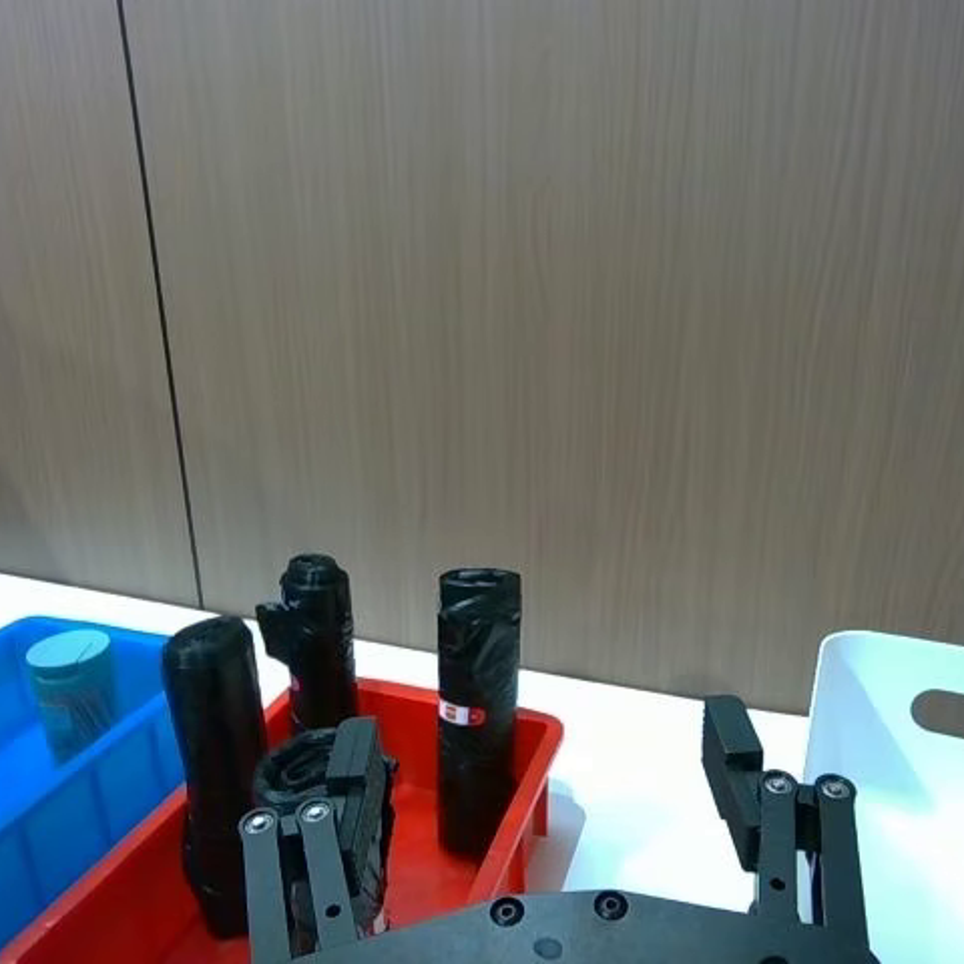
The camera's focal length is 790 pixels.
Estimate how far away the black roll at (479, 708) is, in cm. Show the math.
Real size ≈ 16.4 cm
Edges: (479, 569), (479, 854)
Size in pixels = 854 - 569 = 285 px
Distance from the camera = focal length × real size / size in pixels = 790 × 16.4 / 285 = 45.5 cm
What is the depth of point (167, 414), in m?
0.69
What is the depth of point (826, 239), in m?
0.49
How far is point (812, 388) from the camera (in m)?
0.52
